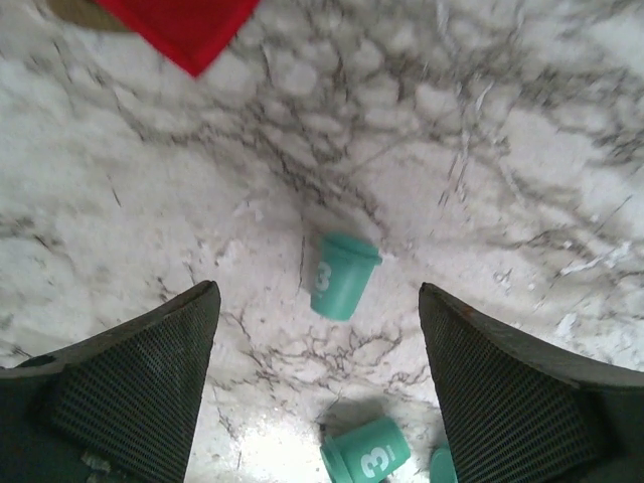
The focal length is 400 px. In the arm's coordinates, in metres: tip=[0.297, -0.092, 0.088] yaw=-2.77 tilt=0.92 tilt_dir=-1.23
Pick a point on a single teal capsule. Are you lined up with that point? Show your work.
Single teal capsule: pixel (343, 277)
Where the gripper would land if lowered vertically: (304, 279)
Gap right in the picture ~ 0.020 m
Gap up in the picture ~ 0.003 m
Picture right, in the arm's axes = (cos(yaw), sin(yaw)) = (cos(-2.77), sin(-2.77)) = (-0.932, -0.363)
Picture up, in the arm's axes = (-sin(yaw), cos(yaw)) = (0.363, -0.932)
Move = gap right * picture right + gap up * picture up = 0.020 * (-0.932, -0.363) + 0.003 * (0.363, -0.932) = (-0.018, -0.010) m
New position = tip + move = (0.297, -0.092) + (-0.018, -0.010) = (0.279, -0.102) m
Length of the move = sqrt((-0.018)**2 + (-0.010)**2) = 0.021 m
Lined up (within 0.02 m)? 0.021 >= 0.02, so no
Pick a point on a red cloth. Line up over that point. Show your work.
Red cloth: pixel (181, 25)
Where the gripper would land if lowered vertically: (304, 279)
Gap right in the picture ~ -0.070 m
Gap up in the picture ~ 0.144 m
Picture right, in the arm's axes = (cos(yaw), sin(yaw)) = (cos(-2.77), sin(-2.77)) = (-0.932, -0.363)
Picture up, in the arm's axes = (-sin(yaw), cos(yaw)) = (0.363, -0.932)
Move = gap right * picture right + gap up * picture up = -0.070 * (-0.932, -0.363) + 0.144 * (0.363, -0.932) = (0.118, -0.109) m
New position = tip + move = (0.297, -0.092) + (0.118, -0.109) = (0.415, -0.201) m
Length of the move = sqrt(0.118**2 + (-0.109)**2) = 0.161 m
Already lined up (within 0.02 m)? 0.161 >= 0.02, so no
